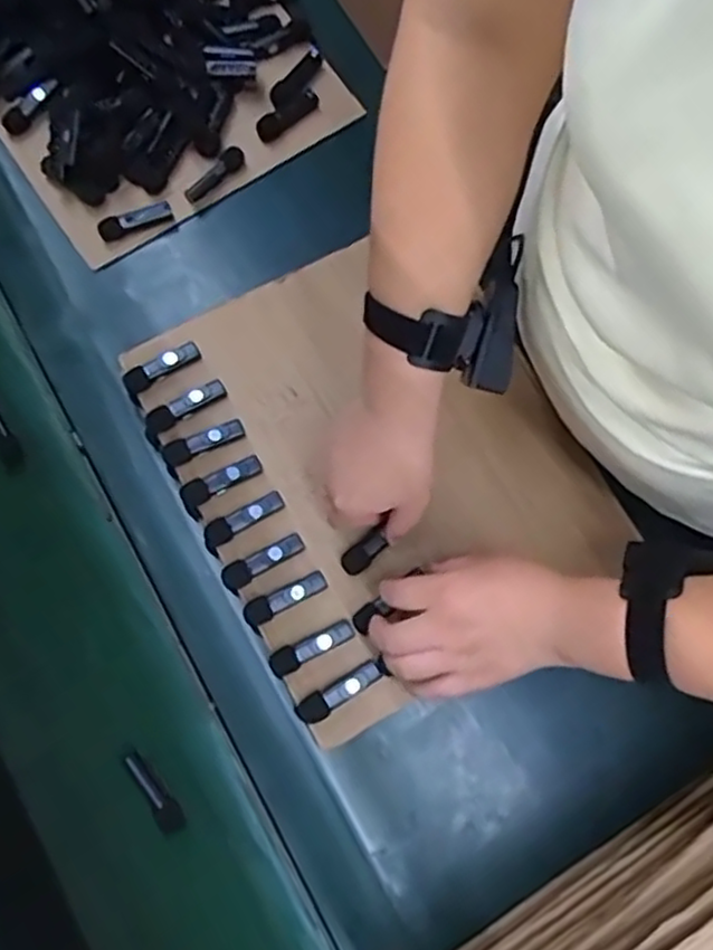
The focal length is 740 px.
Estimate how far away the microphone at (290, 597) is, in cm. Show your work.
Opposite edges: (245, 620), (322, 574)
Physical size parallel to the image plane: about 6.7 cm
Size in pixels = sqrt((322 - 245)^2 + (620 - 574)^2) = 90 px
Depth = focal length * physical size / size in pixels = 740 * 6.7 / 90 = 55.1 cm
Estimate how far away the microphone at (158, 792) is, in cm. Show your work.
Opposite edges: (132, 750), (177, 831)
Physical size parallel to the image plane: about 6.9 cm
Size in pixels = sqrt((177 - 132)^2 + (831 - 750)^2) = 93 px
Depth = focal length * physical size / size in pixels = 740 * 6.9 / 93 = 54.9 cm
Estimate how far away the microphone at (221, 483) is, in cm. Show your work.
Opposite edges: (183, 501), (258, 458)
Physical size parallel to the image plane: about 6.6 cm
Size in pixels = sqrt((258 - 183)^2 + (501 - 458)^2) = 86 px
Depth = focal length * physical size / size in pixels = 740 * 6.6 / 86 = 56.8 cm
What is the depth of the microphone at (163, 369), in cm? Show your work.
Opposite edges: (127, 391), (194, 343)
Physical size parallel to the image plane: about 6.6 cm
Size in pixels = sqrt((194 - 127)^2 + (391 - 343)^2) = 82 px
Depth = focal length * physical size / size in pixels = 740 * 6.6 / 82 = 59.6 cm
